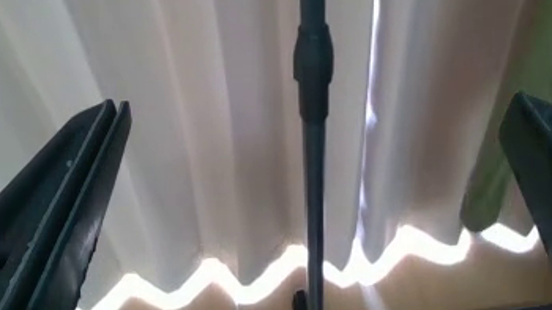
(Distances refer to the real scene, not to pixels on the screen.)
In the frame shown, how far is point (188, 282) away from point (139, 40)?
0.660m

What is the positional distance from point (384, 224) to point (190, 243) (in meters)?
0.407

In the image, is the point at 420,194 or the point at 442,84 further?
the point at 420,194

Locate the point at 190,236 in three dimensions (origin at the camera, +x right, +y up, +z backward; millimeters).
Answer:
(-181, -167, -1080)

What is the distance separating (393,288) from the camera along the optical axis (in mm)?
1152

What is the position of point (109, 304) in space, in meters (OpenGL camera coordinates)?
(-0.377, -0.335, -1.173)

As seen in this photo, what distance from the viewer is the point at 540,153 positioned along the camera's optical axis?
0.126 metres

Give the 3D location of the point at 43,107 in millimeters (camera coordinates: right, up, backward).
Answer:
(-356, 74, -782)

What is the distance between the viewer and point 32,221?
102mm

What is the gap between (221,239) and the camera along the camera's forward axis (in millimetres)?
1108

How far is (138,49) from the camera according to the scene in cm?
70.1

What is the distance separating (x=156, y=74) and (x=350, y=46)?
0.281 metres

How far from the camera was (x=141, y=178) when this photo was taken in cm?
88.1

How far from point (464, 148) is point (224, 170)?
432 millimetres

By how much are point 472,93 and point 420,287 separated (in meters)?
0.507

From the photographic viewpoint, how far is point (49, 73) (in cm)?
71.4

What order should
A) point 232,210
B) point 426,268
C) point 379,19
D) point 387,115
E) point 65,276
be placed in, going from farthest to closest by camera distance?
point 426,268 → point 232,210 → point 387,115 → point 379,19 → point 65,276

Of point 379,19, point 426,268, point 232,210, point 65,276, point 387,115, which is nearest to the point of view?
point 65,276

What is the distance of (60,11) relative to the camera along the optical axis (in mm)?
617

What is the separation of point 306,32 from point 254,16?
1.065 ft

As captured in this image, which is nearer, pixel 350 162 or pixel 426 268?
pixel 350 162

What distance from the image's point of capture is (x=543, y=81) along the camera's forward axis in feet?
1.924
